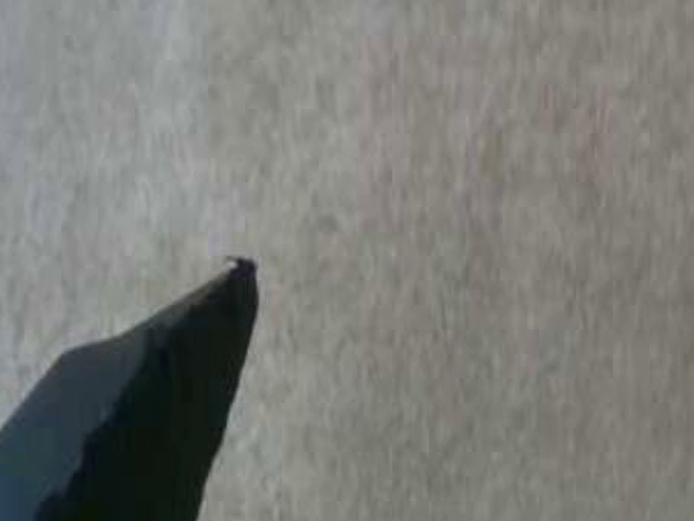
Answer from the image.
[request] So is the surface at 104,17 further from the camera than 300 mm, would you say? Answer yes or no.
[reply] yes
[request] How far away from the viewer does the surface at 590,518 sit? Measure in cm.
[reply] 27.4 cm, roughly.
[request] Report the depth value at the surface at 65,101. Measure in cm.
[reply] I'd say 45.6 cm.
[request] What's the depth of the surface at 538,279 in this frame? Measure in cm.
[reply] Estimated at 30.7 cm.
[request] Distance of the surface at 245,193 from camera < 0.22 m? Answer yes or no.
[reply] no
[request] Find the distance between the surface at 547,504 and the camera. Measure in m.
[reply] 0.283 m, roughly.
